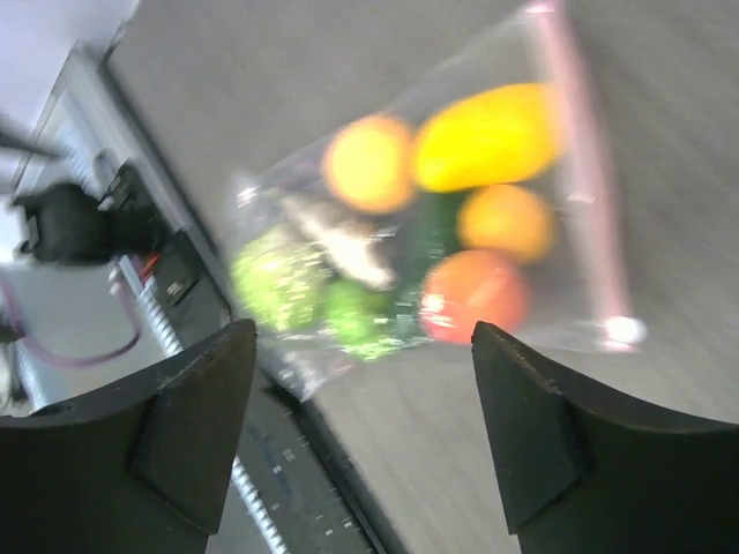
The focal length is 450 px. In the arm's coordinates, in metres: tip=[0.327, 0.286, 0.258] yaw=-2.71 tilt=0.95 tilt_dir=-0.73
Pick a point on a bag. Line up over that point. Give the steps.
Bag: pixel (457, 208)
Going straight down, the gripper lands at: (490, 297)
Offset right in the picture ≈ -0.028 m
Offset up in the picture ≈ 0.060 m
Picture right, in the arm's axes = (cos(yaw), sin(yaw)) = (cos(-2.71), sin(-2.71)) = (-0.908, -0.418)
Picture up, in the arm's axes = (-sin(yaw), cos(yaw)) = (0.418, -0.908)
Move = offset right × picture right + offset up × picture up = -0.028 × (-0.908, -0.418) + 0.060 × (0.418, -0.908) = (0.051, -0.043) m
Target = tip + move = (0.327, 0.286) + (0.051, -0.043) = (0.378, 0.243) m
Distance to move = √(0.051² + (-0.043)²) = 0.067 m
Lined up already (within 0.02 m)? 0.067 ≥ 0.02, so no
